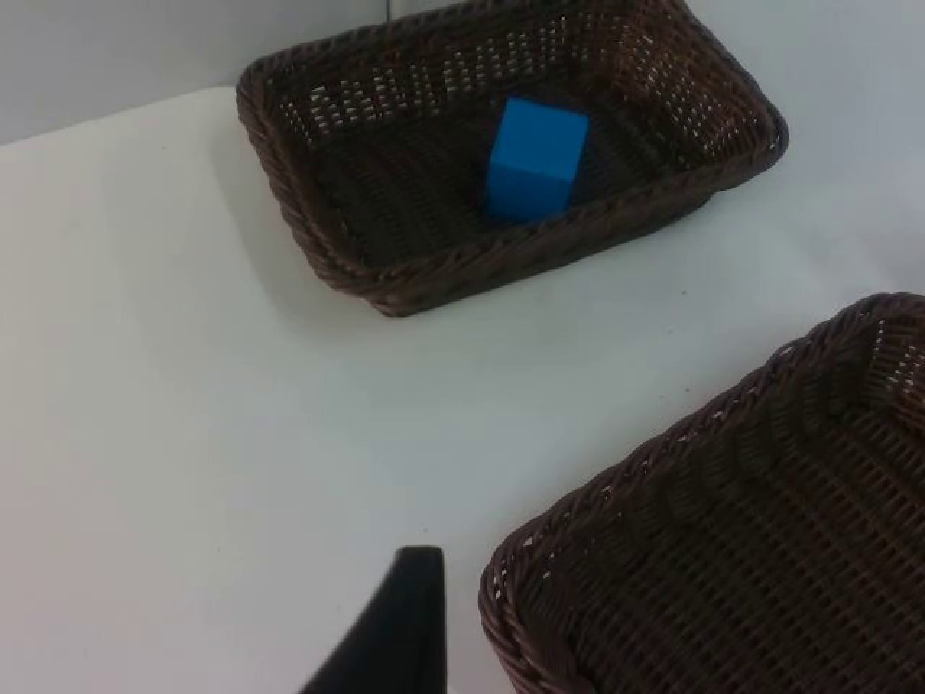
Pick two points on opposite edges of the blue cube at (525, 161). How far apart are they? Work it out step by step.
Physical size ≈ 4.9 cm
Edge pixels: (492, 153), (576, 174)
Size in the image = √((576 - 492)² + (174 - 153)²) = 87 px
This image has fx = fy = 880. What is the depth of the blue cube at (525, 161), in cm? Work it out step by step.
Distance = focal length · physical size / size in the image = 880 · 4.9 / 87 = 49.6 cm
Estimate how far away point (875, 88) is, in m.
0.65
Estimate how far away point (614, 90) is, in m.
0.61
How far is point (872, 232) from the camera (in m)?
0.57
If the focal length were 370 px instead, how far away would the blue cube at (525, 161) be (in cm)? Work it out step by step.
Distance = focal length · physical size / size in the image = 370 · 4.9 / 87 = 20.8 cm
